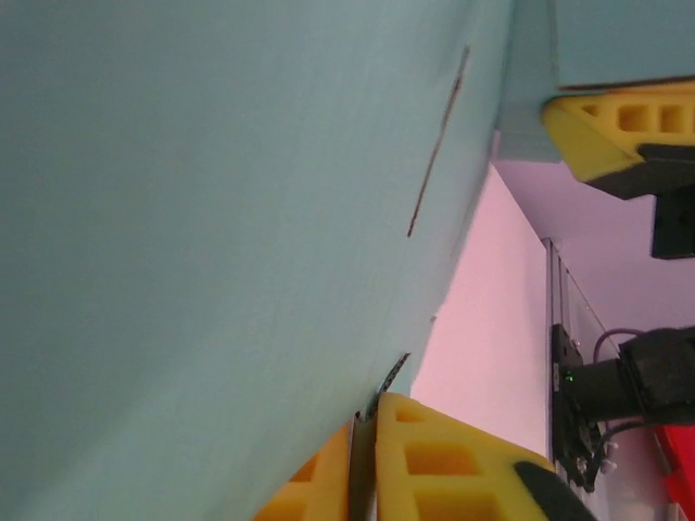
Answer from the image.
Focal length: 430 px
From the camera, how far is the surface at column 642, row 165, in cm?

Close to 15.4 cm.

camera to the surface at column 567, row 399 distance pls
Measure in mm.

Depth: 444 mm.

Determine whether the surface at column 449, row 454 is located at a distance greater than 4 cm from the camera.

Yes.

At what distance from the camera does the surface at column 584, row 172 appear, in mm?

Maybe 164 mm.

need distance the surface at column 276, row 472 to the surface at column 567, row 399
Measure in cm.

Straight line: 46.9 cm.

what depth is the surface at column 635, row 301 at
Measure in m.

Roughly 0.754 m.

